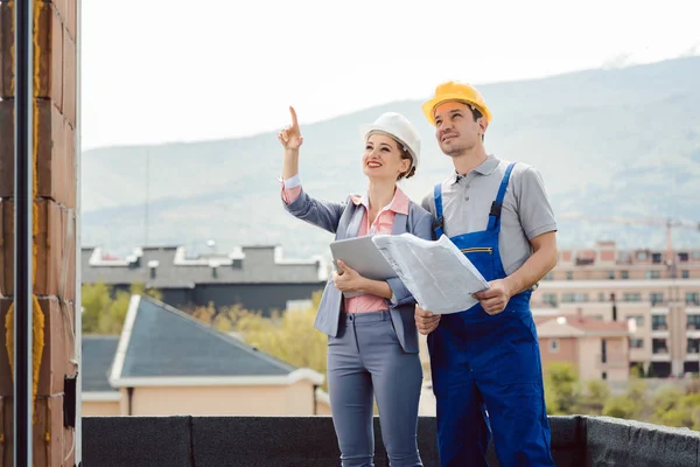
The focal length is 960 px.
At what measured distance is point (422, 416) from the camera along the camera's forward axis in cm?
276

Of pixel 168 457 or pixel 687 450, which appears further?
pixel 168 457

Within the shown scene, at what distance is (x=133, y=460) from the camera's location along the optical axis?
108 inches

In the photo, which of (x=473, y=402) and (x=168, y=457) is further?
(x=168, y=457)

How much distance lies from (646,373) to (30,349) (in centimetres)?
5899

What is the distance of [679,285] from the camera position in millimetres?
60812

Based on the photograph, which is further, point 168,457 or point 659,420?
point 659,420

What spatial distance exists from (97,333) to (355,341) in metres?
50.7

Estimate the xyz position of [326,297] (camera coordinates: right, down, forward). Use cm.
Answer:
(-5, 14, 212)

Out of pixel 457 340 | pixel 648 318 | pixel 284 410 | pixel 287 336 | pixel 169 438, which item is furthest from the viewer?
pixel 648 318

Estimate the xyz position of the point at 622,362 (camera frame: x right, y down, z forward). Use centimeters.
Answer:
(1588, 752, 5606)

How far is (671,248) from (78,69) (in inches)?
2680

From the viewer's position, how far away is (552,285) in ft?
190

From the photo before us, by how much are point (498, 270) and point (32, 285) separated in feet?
3.12

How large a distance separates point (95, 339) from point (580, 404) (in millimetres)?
25936

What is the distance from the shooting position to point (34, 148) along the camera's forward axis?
138 cm

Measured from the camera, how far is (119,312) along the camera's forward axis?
50.1 m

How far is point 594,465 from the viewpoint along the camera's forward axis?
8.76ft

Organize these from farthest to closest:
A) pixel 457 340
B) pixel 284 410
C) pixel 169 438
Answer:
pixel 284 410
pixel 169 438
pixel 457 340

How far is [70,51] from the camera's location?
5.50 ft

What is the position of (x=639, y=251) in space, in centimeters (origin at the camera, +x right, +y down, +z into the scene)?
(1891, 118, 6272)

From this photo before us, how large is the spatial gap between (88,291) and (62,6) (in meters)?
52.9

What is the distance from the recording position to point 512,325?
6.37 feet
